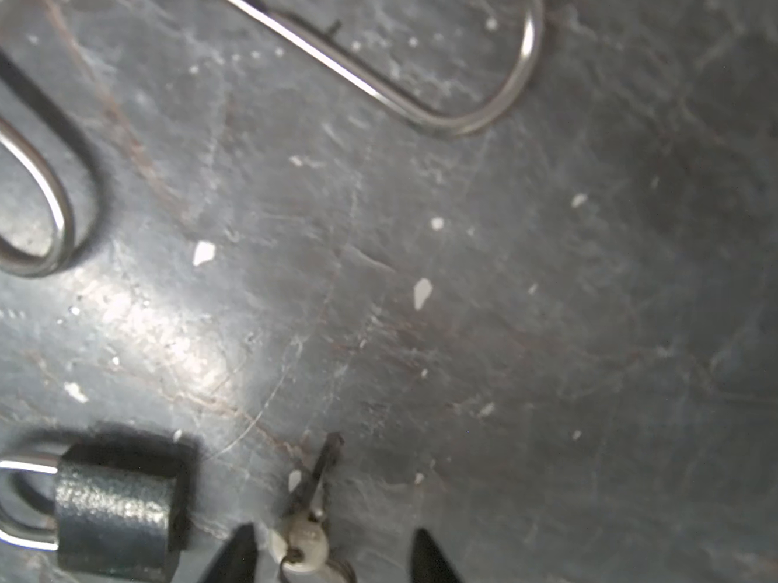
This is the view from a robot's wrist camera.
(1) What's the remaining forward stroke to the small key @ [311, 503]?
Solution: 13 millimetres
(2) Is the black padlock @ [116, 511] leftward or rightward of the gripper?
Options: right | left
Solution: left
